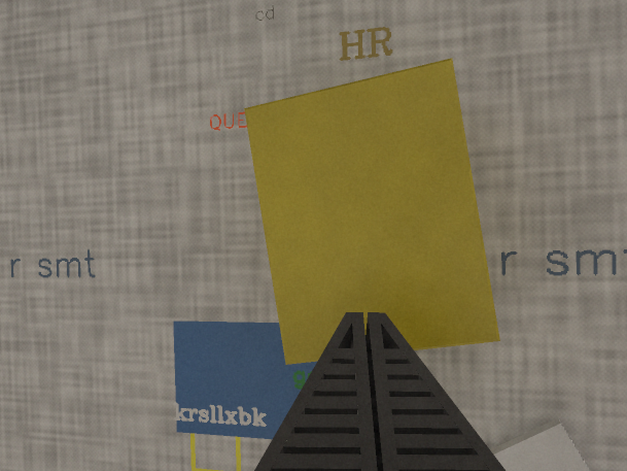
depth from camera for the spot at <5, 287> -> Roughly 25.7 cm.
How far away does the spot at <578, 199> sit from the point where this was shot? -> Looks like 19.3 cm.
If you measured straight from the block located at <373, 211> to the spot at <509, 289> with a ruler, what would you get? -> I get 7.4 cm.
Could you check if the spot at <537, 312> is closer to the camera than 35 cm? -> Yep
